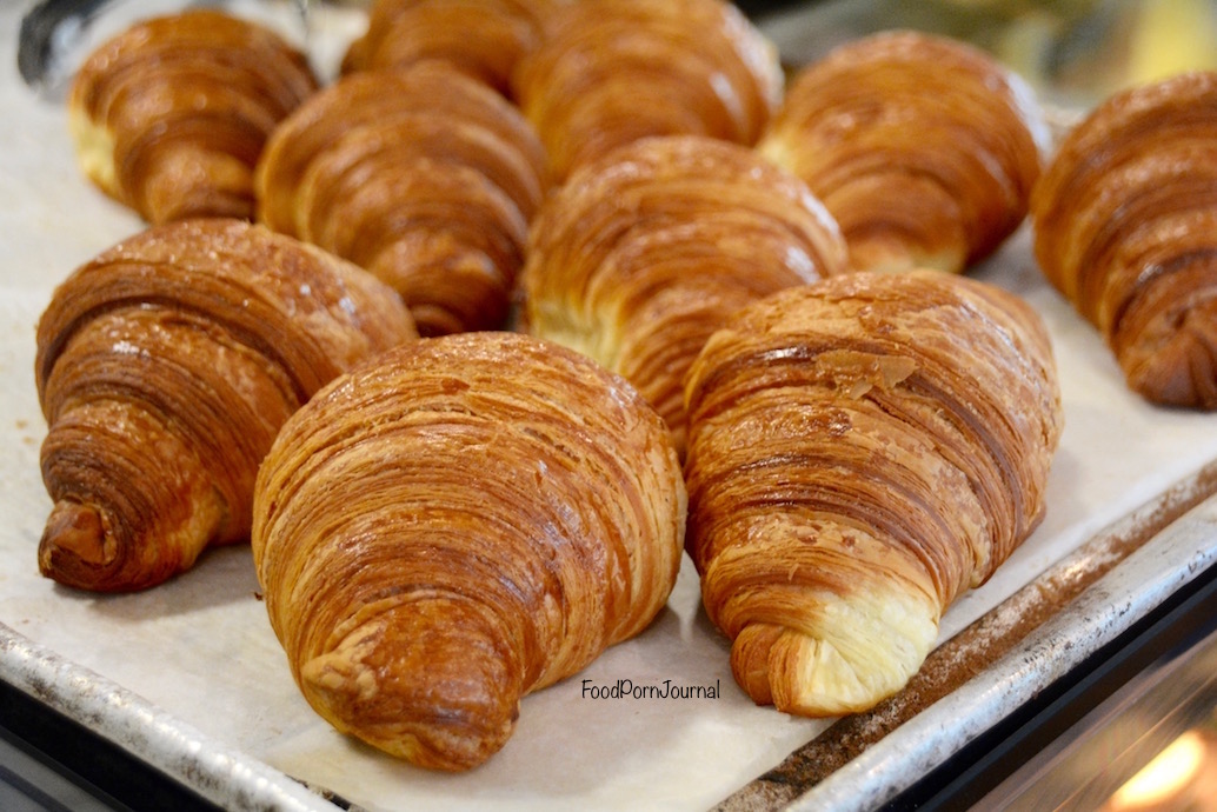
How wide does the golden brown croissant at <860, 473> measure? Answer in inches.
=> 3.5 inches
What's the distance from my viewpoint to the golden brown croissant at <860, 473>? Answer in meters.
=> 0.492 meters
